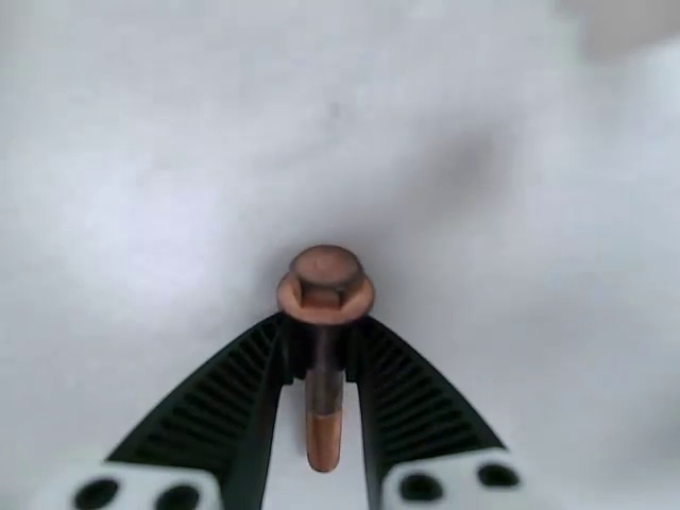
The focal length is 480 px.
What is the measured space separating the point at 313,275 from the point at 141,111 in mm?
55

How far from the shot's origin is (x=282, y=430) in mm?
163

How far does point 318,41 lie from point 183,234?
0.059 meters

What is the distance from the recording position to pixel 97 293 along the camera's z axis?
0.133 metres

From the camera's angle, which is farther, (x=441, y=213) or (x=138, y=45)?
(x=441, y=213)

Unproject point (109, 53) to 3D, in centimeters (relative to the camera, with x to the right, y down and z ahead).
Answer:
(-5.0, -4.4, 10.5)

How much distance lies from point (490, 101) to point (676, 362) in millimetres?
112

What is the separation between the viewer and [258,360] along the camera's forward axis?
4.29 inches

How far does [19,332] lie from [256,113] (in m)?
0.093

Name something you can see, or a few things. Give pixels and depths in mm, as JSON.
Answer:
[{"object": "copper bolt", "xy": [324, 292], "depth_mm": 117}]

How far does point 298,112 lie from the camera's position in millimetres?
112

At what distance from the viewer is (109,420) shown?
0.155 meters

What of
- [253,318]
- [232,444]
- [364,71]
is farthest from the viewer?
[253,318]

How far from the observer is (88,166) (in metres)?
0.116

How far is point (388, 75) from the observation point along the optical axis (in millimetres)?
109

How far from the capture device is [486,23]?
105 mm

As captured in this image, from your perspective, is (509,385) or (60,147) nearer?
(60,147)

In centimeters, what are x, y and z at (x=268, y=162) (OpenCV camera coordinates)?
(-1.8, -2.3, 11.8)
